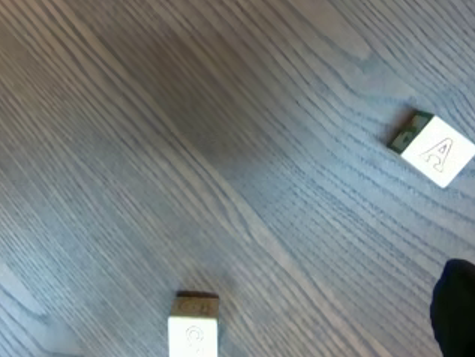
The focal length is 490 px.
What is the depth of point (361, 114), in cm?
30.1
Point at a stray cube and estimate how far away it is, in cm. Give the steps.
Position in the image: (192, 321)
Edges: (168, 329), (216, 329)
Span in the image = 216 - 168 = 48 px
Physical span ≈ 3.0 cm
Depth = focal length × physical span / span in the image = 490 × 3.0 / 48 = 30.6 cm
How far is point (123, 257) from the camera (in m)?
0.334
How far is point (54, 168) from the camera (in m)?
0.336
